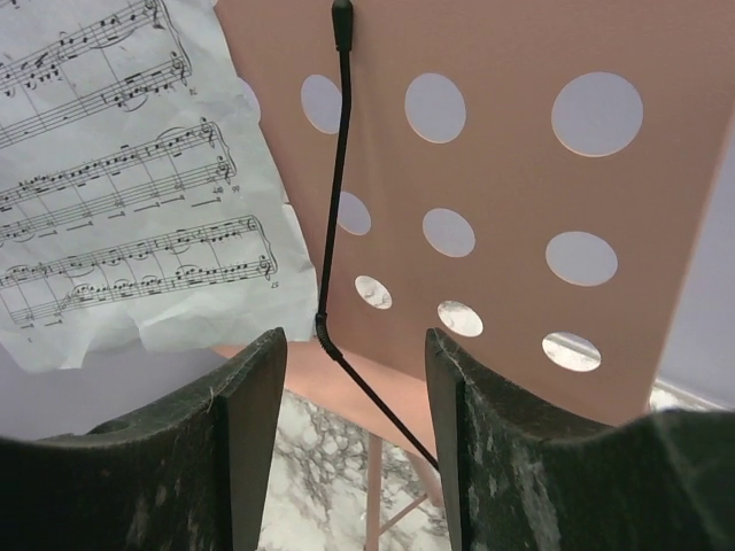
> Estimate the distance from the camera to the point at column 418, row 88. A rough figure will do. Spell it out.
one hundred twenty-seven millimetres
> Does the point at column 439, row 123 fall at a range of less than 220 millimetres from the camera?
yes
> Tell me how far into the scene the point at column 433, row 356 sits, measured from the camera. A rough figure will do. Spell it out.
one hundred twenty millimetres
